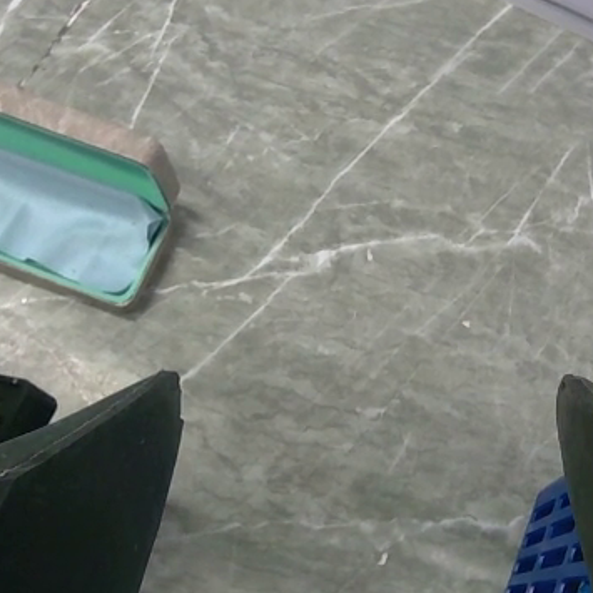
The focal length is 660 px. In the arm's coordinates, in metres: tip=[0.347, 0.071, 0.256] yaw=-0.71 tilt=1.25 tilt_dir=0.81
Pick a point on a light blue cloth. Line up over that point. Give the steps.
Light blue cloth: at (29, 212)
Where the gripper would land: (319, 494)
Gap right in the picture: about -0.184 m
Gap up in the picture: about 0.159 m
Picture right, in the arm's axes = (cos(yaw), sin(yaw)) = (cos(-0.71), sin(-0.71)) = (0.758, -0.652)
Picture up, in the arm's axes = (-sin(yaw), cos(yaw)) = (0.652, 0.758)
Move = gap right * picture right + gap up * picture up = -0.184 * (0.758, -0.652) + 0.159 * (0.652, 0.758) = (-0.036, 0.240) m
Goal = tip + move = (0.347, 0.071) + (-0.036, 0.240) = (0.311, 0.311) m
Distance to move = sqrt((-0.036)^2 + 0.240^2) = 0.243 m
Lined up before the move (within 0.02 m)? 0.243 >= 0.02, so no
